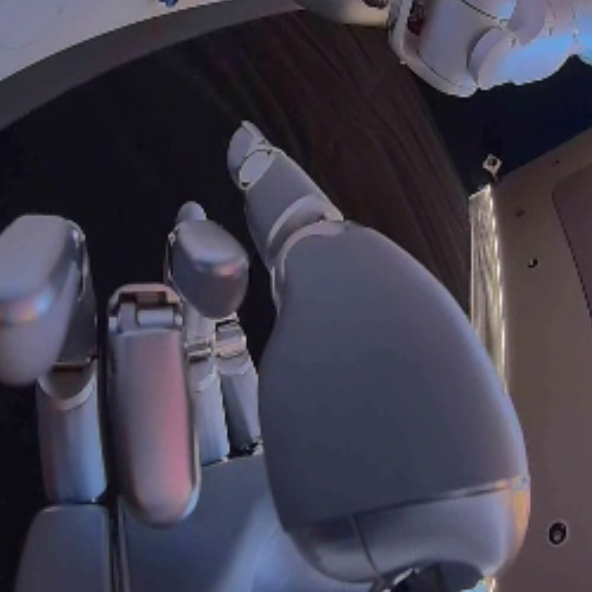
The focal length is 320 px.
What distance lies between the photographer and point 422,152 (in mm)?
1855

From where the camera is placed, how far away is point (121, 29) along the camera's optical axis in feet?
0.81

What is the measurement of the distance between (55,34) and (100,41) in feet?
0.24

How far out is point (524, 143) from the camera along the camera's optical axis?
7.186 feet

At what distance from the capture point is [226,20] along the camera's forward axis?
41.4cm

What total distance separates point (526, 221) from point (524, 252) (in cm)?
27.7

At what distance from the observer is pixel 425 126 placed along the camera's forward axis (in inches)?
80.87

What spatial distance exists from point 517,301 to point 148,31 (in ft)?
6.44

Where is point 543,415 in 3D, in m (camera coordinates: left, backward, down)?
(-1.099, -1.145, 0.442)

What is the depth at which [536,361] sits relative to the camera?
131.0 centimetres

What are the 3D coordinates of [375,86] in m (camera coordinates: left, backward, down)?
(-0.465, -1.633, -0.954)

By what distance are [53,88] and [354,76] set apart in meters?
1.56

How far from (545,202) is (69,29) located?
2.63 m

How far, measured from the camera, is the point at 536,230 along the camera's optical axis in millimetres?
1780

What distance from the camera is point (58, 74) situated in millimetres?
215

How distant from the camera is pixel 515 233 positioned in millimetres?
1906

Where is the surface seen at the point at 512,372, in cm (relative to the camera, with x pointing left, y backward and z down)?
(-107.4, -136.6, 32.0)
